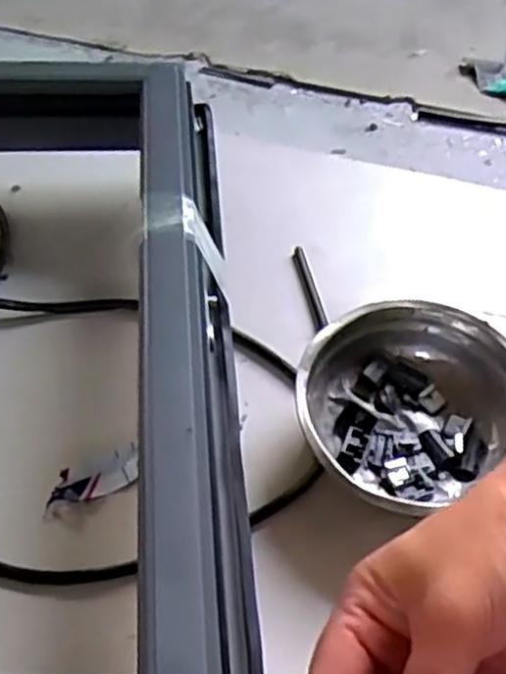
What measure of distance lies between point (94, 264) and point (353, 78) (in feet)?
1.427

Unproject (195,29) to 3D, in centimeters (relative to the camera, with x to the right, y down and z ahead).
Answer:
(-7.4, -39.9, 101.5)

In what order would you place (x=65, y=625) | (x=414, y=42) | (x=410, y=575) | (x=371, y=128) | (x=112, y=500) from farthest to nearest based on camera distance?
(x=414, y=42) → (x=371, y=128) → (x=112, y=500) → (x=65, y=625) → (x=410, y=575)

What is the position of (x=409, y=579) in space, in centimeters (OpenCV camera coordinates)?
(5.6, 8.7, 27.4)

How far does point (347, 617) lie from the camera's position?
0.279m

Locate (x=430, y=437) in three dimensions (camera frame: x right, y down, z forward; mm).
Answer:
(140, 79, 604)

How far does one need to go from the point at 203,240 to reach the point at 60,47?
0.523 metres

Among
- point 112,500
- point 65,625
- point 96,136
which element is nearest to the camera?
point 65,625

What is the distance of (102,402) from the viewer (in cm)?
61.9

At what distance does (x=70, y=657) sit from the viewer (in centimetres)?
49.6

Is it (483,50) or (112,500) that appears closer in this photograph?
(112,500)

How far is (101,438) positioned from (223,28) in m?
0.621

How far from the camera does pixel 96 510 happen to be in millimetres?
562

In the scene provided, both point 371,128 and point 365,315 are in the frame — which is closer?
point 365,315

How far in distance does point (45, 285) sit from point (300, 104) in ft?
1.314

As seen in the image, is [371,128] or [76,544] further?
[371,128]

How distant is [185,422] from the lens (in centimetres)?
46.2

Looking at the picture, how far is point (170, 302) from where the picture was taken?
1.782 feet

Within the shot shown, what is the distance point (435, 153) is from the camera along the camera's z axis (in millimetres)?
874

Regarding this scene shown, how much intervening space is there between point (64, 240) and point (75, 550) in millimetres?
318

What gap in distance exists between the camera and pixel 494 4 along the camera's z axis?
1090 mm

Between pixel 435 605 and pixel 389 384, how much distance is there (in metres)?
0.376

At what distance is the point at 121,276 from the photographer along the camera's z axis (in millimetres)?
704
